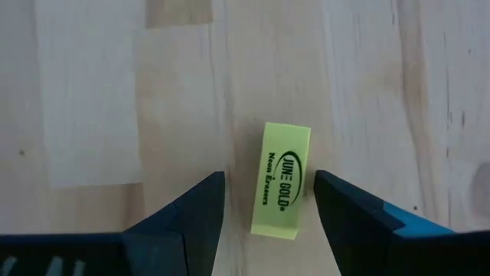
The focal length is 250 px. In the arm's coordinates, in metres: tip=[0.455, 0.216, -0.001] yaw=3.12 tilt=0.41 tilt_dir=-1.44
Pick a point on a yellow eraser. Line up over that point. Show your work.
Yellow eraser: pixel (281, 179)
Where the gripper would land: (273, 180)
Gap right in the picture ≈ 0.003 m
Gap up in the picture ≈ 0.002 m
Picture right, in the arm's axes = (cos(yaw), sin(yaw)) = (cos(3.12), sin(3.12)) = (-1.000, 0.022)
Picture up, in the arm's axes = (-sin(yaw), cos(yaw)) = (-0.022, -1.000)
Move = gap right × picture right + gap up × picture up = 0.003 × (-1.000, 0.022) + 0.002 × (-0.022, -1.000) = (-0.003, -0.002) m
Target = tip + move = (0.455, 0.216) + (-0.003, -0.002) = (0.452, 0.214) m
Length of the move = √((-0.003)² + (-0.002)²) = 0.004 m
Already lined up (within 0.02 m)? 0.004 < 0.02, so yes
